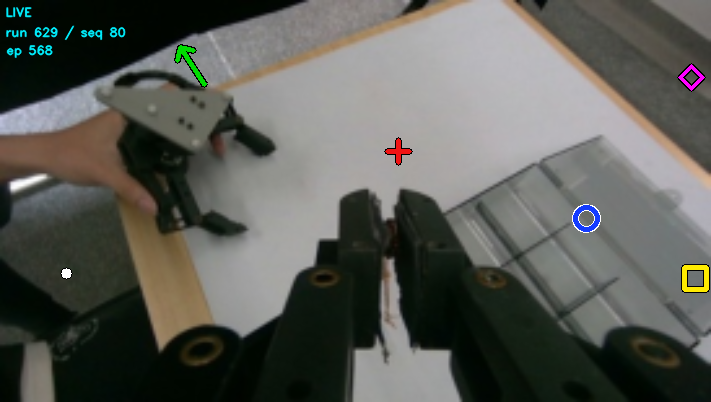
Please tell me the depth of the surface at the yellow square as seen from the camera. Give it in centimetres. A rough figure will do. about 34 centimeters
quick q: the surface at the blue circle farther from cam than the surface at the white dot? no
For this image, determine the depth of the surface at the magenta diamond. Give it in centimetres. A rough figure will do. about 137 centimeters
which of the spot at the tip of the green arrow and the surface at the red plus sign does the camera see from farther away the spot at the tip of the green arrow
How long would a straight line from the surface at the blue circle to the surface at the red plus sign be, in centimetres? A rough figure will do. about 20 centimeters
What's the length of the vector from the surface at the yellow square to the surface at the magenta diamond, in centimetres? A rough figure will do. about 151 centimeters
